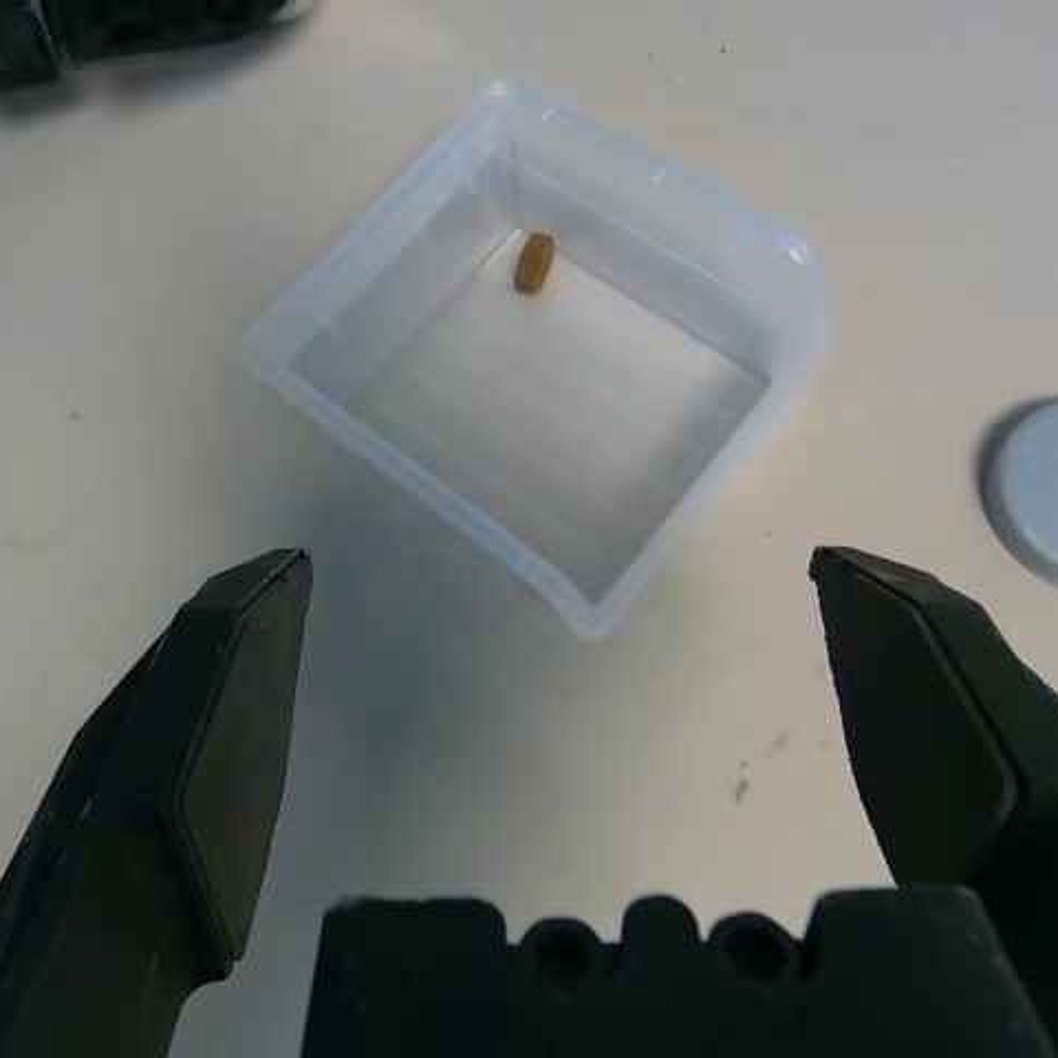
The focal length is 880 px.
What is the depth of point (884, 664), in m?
0.10
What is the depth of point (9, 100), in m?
0.31
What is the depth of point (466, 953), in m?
0.06
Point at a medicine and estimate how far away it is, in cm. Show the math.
Pixel: (538, 261)
Opposite edges: (522, 293), (546, 234)
Size in pixels = √((546 − 522)² + (293 − 234)²) = 64 px
True size ≈ 1.8 cm
Depth = focal length × true size ÷ size in pixels = 880 × 1.8 ÷ 64 = 24.8 cm
